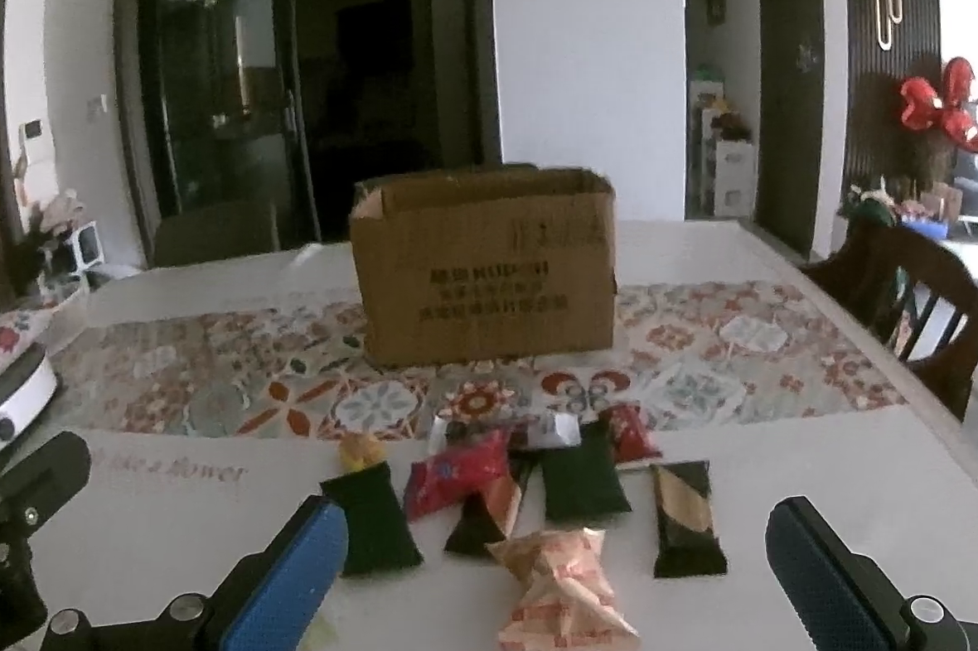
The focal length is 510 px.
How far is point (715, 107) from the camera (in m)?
3.625
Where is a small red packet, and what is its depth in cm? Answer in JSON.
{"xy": [630, 436], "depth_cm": 34.7}
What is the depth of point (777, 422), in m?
0.376
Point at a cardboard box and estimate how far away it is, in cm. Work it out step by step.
Location: (468, 264)
Endpoints: (357, 275), (614, 254)
Span in the image = sqrt((614 - 357)**2 + (275 - 254)**2) = 258 px
True span ~ 22.7 cm
Depth = focal length * true span / span in the image = 510 * 22.7 / 258 = 44.9 cm
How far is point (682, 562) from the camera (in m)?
0.261
